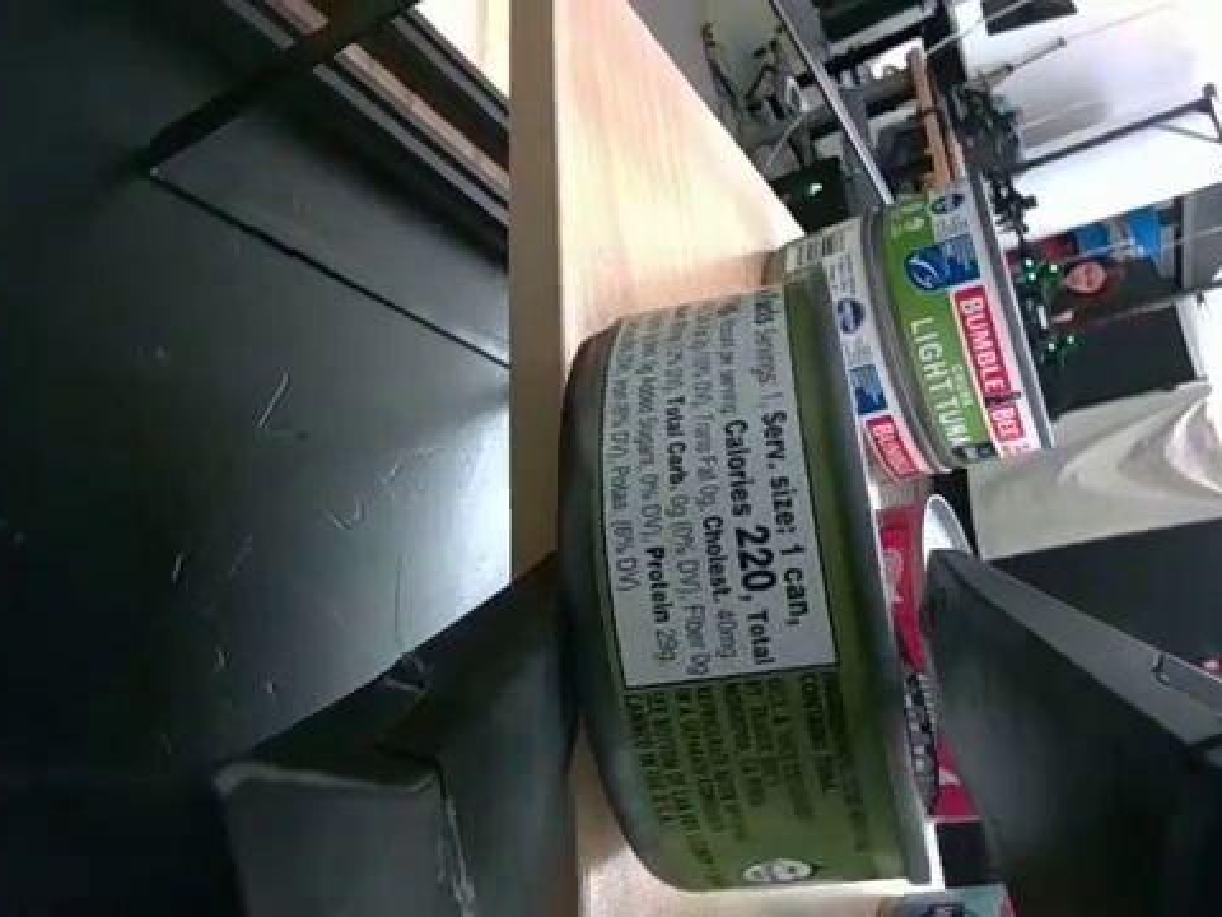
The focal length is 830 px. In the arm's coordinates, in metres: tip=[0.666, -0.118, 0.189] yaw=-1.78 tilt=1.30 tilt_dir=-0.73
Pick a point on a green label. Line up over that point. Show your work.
Green label: at (739, 587)
Going straight down, the gripper lands at: (33, 772)
Error right in the picture ≈ -0.014 m, after correcting for the viewing angle (in raw pixels, the point is right of the landing spot)
Error up in the picture ≈ -0.006 m, after correcting for the viewing angle (in raw pixels, the point is above the landing spot)
Picture right, in the arm's axes = (cos(yaw), sin(yaw)) = (cos(-1.78), sin(-1.78)) = (-0.208, -0.978)
Picture up, in the arm's axes = (-sin(yaw), cos(yaw)) = (0.978, -0.208)
Move = error right × picture right + error up × picture up = -0.014 × (-0.208, -0.978) + (-0.006) × (0.978, -0.208) = (-0.003, 0.015) m
New position = tip + move = (0.666, -0.118) + (-0.003, 0.015) = (0.663, -0.103) m
Distance to move = √((-0.003)² + 0.015²) = 0.015 m
Lined up already (within 0.02 m)? 0.015 < 0.02, so yes
